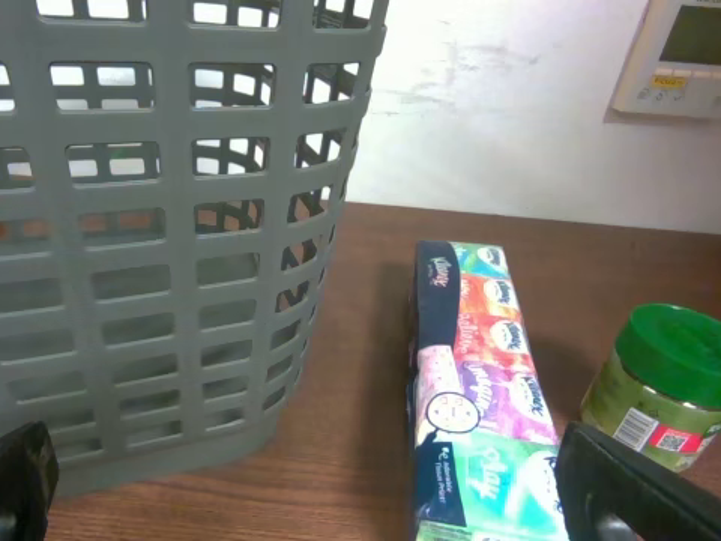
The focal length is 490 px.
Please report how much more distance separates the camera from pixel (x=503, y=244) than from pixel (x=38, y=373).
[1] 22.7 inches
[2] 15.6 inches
[2] 15.6 inches
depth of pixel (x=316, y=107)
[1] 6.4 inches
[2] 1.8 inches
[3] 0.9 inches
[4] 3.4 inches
[1] 6.4 inches
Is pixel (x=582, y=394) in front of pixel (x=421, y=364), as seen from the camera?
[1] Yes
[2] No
[2] No
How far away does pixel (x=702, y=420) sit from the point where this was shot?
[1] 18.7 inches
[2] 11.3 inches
[2] 11.3 inches
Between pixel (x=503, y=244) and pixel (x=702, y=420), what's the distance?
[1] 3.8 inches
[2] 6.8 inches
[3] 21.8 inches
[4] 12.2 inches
[4] 12.2 inches
